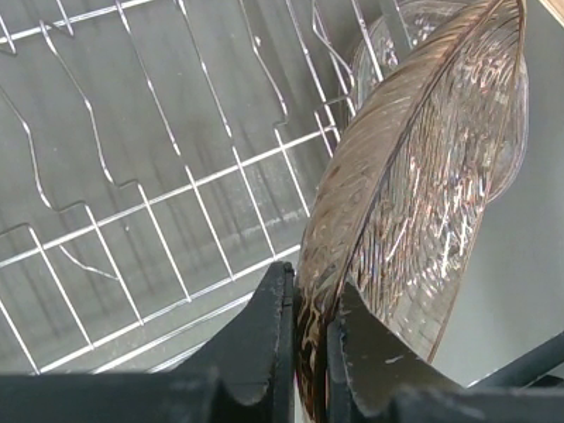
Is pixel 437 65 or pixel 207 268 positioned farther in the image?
pixel 207 268

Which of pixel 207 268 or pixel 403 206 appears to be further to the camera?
pixel 207 268

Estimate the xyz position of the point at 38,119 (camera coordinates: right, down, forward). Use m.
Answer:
(-0.140, -0.054, 0.323)

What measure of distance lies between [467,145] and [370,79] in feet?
0.692

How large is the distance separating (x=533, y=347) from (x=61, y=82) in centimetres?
41.3

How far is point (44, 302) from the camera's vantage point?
0.328 m

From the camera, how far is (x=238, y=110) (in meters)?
0.363

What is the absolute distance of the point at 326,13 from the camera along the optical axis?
0.381m

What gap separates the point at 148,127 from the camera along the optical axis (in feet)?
1.130

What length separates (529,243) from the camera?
449 millimetres

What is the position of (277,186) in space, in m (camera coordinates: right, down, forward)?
(-0.003, -0.017, 0.373)

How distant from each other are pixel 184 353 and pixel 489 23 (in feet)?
0.908

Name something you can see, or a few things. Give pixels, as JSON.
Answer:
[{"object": "brown-tinted glass plate", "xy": [429, 178]}]

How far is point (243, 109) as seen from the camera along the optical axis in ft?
1.194

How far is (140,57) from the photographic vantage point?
341 mm

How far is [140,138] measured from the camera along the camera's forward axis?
34.3 cm

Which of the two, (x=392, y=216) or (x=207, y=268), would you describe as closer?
(x=392, y=216)
